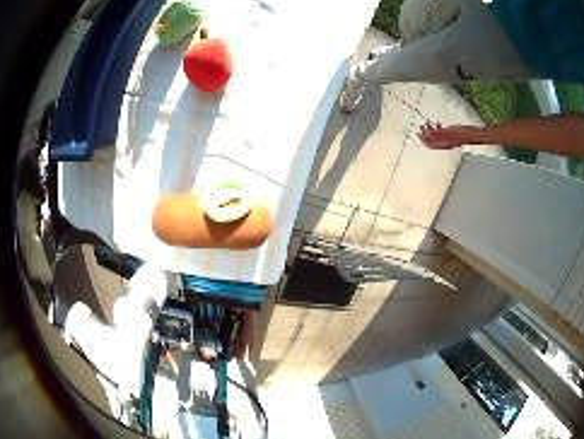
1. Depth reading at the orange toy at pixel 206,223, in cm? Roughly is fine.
25 cm
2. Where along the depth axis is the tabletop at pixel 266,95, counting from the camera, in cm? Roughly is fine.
26 cm
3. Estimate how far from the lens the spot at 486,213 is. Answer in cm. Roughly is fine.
83 cm
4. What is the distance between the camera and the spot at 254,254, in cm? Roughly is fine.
37 cm
